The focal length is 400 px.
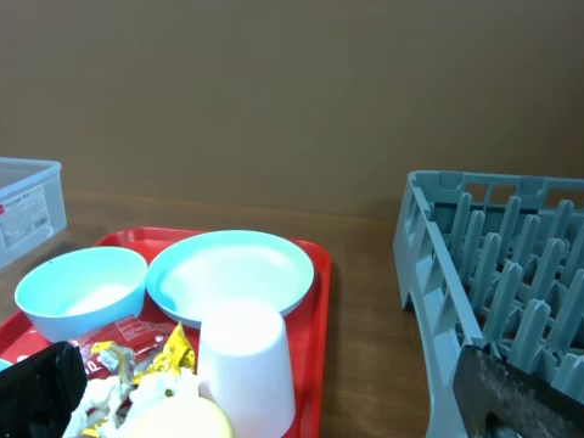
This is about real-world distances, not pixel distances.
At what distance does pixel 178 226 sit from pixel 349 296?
282 mm

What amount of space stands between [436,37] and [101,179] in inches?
22.65

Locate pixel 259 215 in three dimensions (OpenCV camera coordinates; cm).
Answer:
(-5.2, -0.5, 62.2)

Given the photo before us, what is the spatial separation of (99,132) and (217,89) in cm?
22.9

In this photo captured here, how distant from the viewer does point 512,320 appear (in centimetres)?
36.2

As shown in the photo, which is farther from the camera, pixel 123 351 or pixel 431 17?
pixel 431 17

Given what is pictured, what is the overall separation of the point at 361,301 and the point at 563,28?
403 millimetres

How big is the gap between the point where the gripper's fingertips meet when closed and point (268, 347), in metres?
0.16

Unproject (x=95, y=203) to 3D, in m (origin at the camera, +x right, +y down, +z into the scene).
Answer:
(-0.334, -0.026, 0.648)

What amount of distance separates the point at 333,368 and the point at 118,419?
178mm

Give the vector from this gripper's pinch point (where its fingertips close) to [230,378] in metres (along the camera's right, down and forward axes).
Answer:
(-0.033, 0.067, 0.153)

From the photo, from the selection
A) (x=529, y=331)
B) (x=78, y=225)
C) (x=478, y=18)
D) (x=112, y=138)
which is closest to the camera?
(x=529, y=331)

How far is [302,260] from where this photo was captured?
18.25 inches

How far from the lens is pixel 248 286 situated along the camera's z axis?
1.434 feet

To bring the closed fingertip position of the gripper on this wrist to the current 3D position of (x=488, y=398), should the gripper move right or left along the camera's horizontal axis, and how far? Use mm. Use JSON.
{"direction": "right", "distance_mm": 47}

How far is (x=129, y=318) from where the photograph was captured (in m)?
0.34

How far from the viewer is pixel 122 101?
61.7cm

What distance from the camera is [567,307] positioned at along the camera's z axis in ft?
1.09

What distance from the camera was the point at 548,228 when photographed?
1.553 ft

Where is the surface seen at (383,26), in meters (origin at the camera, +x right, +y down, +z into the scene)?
(0.117, -0.248, 0.513)

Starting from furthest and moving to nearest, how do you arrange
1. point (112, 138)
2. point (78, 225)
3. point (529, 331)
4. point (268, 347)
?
1. point (112, 138)
2. point (78, 225)
3. point (529, 331)
4. point (268, 347)

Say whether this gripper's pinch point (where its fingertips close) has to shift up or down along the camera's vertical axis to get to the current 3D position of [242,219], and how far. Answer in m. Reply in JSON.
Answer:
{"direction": "up", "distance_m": 0.034}

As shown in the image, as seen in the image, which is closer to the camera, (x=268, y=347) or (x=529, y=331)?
(x=268, y=347)

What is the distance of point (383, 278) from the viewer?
1.555ft

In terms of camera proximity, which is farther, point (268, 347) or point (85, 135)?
point (85, 135)

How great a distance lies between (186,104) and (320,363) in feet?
1.46

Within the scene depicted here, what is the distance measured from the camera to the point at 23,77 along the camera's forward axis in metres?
0.63
